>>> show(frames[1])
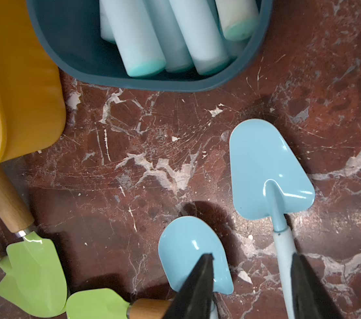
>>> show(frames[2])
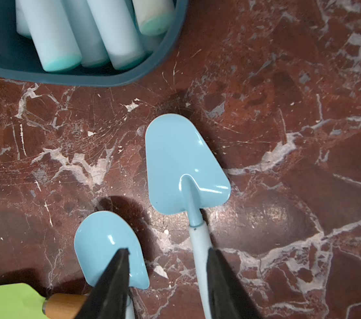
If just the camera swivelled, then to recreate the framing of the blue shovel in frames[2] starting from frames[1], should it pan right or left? right
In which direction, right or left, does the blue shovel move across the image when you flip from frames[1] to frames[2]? left
